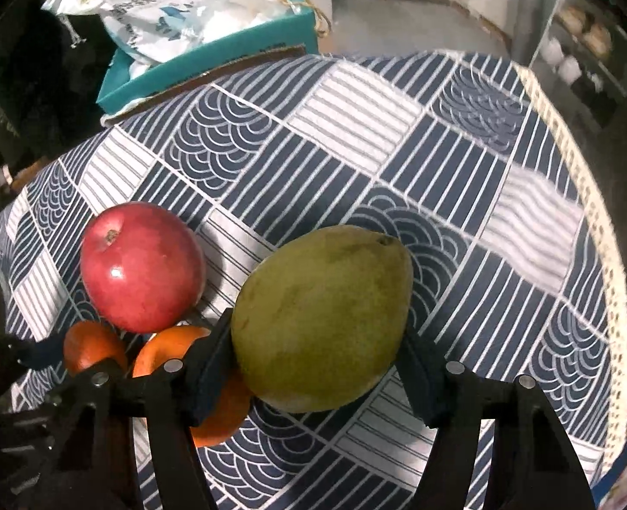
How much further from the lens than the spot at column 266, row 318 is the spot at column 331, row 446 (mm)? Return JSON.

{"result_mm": 39}

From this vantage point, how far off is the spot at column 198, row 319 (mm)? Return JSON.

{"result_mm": 152}

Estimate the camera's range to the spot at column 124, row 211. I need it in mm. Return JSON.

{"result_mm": 109}

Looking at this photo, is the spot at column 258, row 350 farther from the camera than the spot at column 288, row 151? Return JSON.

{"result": false}

